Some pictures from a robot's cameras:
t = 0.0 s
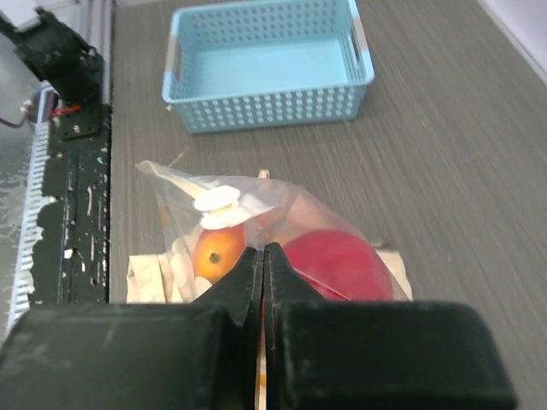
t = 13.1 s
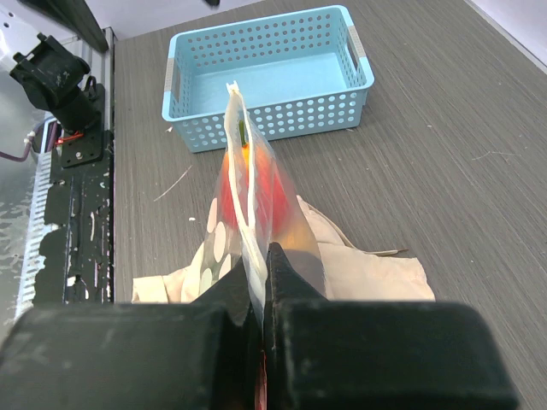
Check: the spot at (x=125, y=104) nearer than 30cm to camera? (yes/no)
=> no
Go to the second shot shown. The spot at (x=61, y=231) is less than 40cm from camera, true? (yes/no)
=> no
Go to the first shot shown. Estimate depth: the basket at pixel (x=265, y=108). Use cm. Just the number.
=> 48.9
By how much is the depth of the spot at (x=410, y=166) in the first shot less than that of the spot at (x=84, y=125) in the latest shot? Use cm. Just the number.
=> 9.7
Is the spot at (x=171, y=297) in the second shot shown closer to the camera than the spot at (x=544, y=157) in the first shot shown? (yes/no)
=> yes
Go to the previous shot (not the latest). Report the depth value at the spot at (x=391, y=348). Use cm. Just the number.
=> 3.2
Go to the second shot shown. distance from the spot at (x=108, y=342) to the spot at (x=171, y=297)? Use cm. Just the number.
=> 37.7
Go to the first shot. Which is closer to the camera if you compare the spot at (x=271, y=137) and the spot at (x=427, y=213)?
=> spot at (x=427, y=213)
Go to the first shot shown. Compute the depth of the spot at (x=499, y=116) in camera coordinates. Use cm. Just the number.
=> 50.5
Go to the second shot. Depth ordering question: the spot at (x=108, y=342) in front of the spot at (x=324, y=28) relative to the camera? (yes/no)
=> yes
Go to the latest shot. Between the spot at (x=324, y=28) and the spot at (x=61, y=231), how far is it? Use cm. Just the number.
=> 53.4
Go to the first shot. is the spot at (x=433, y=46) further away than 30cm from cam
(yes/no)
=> yes
